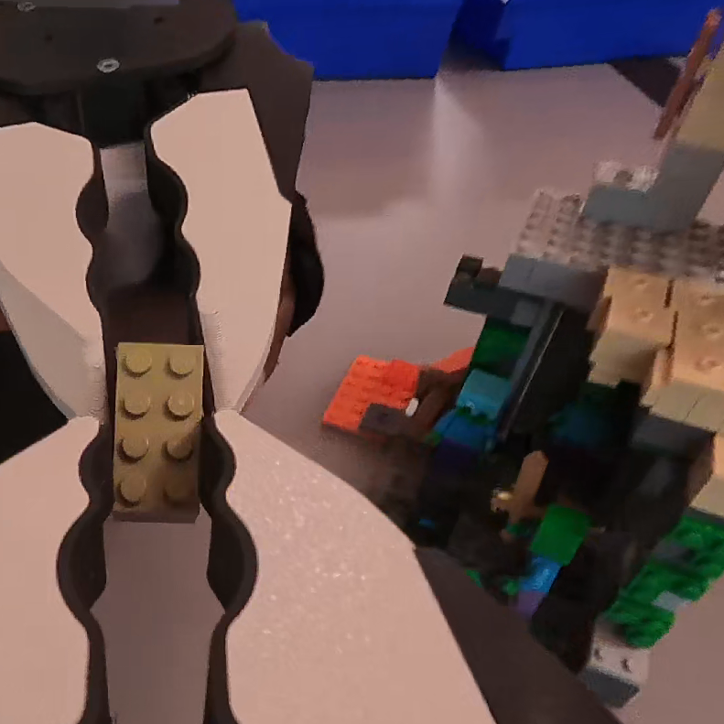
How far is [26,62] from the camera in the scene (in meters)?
0.191

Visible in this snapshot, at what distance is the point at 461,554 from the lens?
0.910 feet

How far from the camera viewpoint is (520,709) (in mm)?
76

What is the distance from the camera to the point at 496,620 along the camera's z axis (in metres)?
0.088

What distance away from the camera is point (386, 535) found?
0.099 metres
